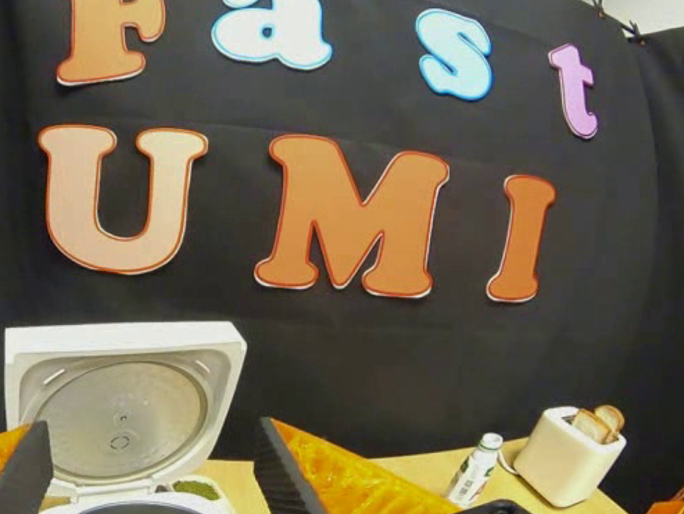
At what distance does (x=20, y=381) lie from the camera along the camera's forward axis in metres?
0.281

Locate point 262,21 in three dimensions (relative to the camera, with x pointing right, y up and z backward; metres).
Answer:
(-0.109, 0.516, -0.752)

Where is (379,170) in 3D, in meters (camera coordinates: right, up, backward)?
(0.079, 0.182, -0.844)

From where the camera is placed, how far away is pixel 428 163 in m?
0.867

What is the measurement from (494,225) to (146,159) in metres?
0.729

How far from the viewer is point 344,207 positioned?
827 millimetres

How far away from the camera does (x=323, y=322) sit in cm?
85.7

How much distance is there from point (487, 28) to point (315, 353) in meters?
0.901

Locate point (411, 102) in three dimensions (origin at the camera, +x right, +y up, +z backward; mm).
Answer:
(164, 339, -853)

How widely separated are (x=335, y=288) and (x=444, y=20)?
0.700 metres

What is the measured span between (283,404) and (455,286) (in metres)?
0.444

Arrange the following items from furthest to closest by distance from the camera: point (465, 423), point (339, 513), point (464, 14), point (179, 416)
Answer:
point (465, 423), point (464, 14), point (179, 416), point (339, 513)

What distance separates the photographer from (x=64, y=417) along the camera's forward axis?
0.325 metres

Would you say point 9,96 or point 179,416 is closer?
point 179,416

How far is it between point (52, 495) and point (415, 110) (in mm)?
929

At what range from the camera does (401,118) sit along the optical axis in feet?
2.788

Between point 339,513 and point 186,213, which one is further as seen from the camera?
point 186,213

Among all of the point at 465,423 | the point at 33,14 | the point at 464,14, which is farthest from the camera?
the point at 465,423

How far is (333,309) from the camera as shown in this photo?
0.858 m

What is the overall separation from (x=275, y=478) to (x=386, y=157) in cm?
78.4

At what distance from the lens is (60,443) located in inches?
13.16

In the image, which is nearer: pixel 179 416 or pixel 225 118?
pixel 179 416

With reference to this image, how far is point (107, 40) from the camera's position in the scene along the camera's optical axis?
2.211 ft
